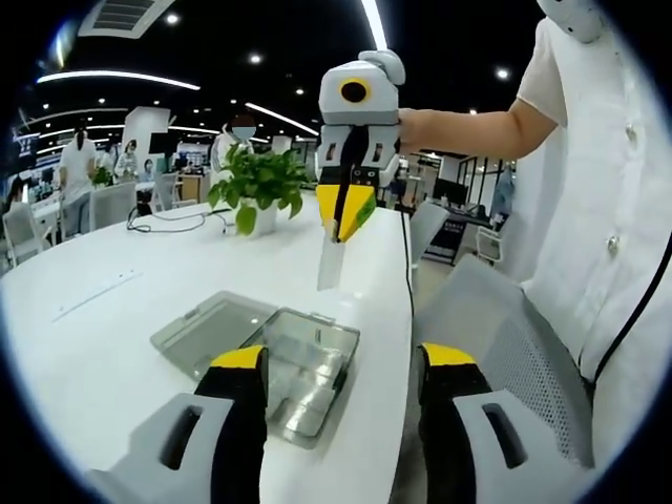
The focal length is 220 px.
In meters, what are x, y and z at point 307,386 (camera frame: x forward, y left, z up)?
(0.224, 0.040, -0.161)

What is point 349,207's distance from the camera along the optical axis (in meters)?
0.17

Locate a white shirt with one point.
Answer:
(614,209)

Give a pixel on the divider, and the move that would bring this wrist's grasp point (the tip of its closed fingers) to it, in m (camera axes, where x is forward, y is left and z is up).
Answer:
(330, 269), offset (0.060, 0.012, 0.044)

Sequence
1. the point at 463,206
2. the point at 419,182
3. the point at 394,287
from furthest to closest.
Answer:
1. the point at 419,182
2. the point at 463,206
3. the point at 394,287

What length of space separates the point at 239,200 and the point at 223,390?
665 mm

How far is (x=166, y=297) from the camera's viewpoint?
0.31 meters

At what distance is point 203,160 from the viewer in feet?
14.25

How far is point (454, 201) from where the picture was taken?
3.00 metres

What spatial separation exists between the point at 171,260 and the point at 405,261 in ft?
2.24

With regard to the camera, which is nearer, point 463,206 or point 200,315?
point 200,315

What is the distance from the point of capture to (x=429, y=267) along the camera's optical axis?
260.9 centimetres

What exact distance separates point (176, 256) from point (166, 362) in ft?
1.21

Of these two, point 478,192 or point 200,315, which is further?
point 478,192

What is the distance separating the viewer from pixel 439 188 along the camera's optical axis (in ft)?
10.04

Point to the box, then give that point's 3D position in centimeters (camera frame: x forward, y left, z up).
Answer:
(311, 383), at (23.0, 3.6, -16.0)

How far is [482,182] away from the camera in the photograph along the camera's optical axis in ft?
13.64

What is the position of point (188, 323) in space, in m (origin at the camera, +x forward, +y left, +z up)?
(0.244, 0.214, -0.102)

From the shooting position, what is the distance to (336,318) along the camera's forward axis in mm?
366

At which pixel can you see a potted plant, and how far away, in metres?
(257, 190), 0.631 metres

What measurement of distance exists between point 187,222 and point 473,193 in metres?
5.36
